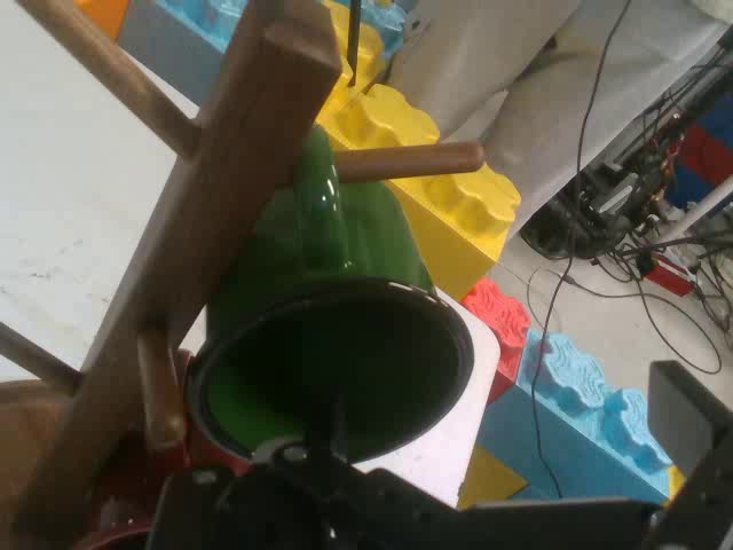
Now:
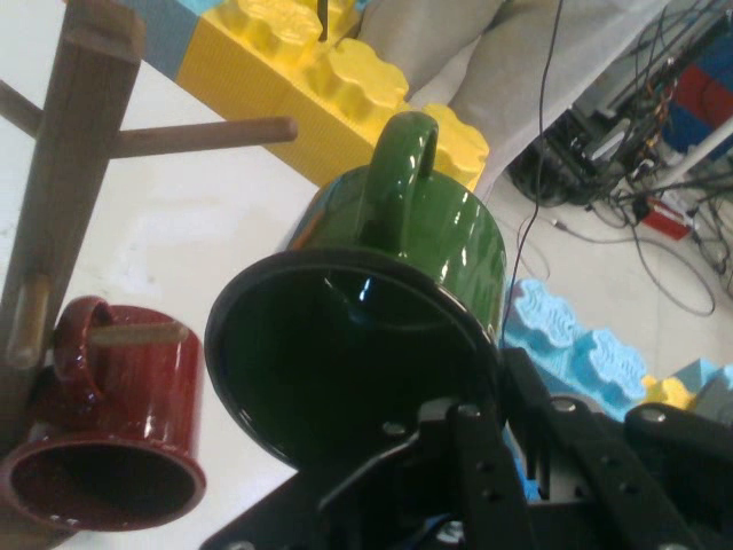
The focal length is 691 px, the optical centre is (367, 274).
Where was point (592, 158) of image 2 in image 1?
[600, 211]
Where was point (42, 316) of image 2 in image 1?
[174, 376]
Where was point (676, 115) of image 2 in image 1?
[680, 170]
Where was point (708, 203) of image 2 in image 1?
[708, 259]
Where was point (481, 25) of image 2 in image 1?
[515, 73]
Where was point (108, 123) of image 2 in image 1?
[286, 144]
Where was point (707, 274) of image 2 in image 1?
[711, 331]
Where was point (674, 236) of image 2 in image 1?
[678, 292]
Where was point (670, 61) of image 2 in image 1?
[676, 116]
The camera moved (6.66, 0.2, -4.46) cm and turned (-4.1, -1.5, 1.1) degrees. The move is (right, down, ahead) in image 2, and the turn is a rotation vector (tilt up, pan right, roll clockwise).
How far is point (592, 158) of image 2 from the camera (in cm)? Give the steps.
In image 1: (600, 211)
Lens distortion: small
Without the rotation = (600, 211) rotated by (4.1, 1.5, -1.1) degrees = (621, 155)
Parallax in x = 621 − 592 = 29 px
Pixels from centre = 621 − 367 = 254 px
Depth = (focal length × move right − pixels from centre × move ahead) / parallax = (691 × 6.66 − 254 × (-4.46)) / 29 = (4602.06 − (-1132.84)) / 29 = 5734.9 / 29 = 197.8 cm
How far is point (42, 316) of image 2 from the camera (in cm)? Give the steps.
In image 1: (174, 376)
Lens distortion: small
Without the rotation = (174, 376) rotated by (4.1, 1.5, -1.1) degrees = (196, 329)
Parallax in x = 196 − 42 = 154 px
Pixels from centre = 196 − 367 = -171 px
Depth = (focal length × move right − pixels from centre × move ahead) / parallax = (691 × 6.66 − (-171) × (-4.46)) / 154 = (4602.06 − 762.66) / 154 = 3839.4 / 154 = 24.9 cm
